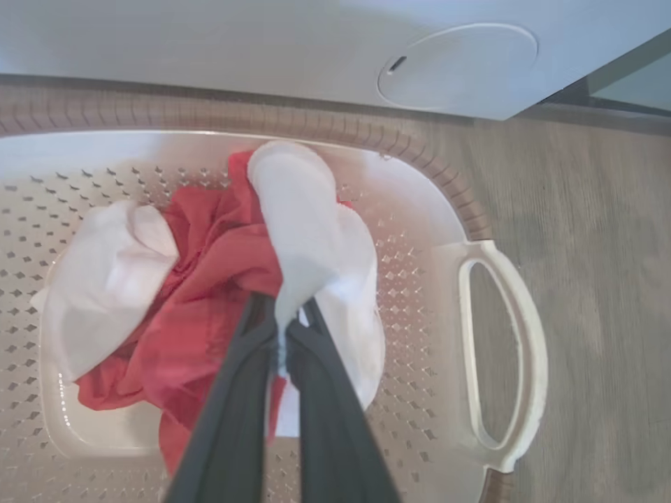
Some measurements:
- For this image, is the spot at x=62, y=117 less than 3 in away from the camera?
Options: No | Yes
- No
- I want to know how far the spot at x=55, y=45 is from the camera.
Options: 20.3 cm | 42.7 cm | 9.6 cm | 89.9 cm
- 20.3 cm
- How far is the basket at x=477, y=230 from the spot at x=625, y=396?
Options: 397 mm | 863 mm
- 397 mm
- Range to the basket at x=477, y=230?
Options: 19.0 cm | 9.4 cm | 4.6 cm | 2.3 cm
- 19.0 cm
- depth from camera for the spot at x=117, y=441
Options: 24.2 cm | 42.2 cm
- 24.2 cm
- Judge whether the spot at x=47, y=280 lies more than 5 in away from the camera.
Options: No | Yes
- Yes
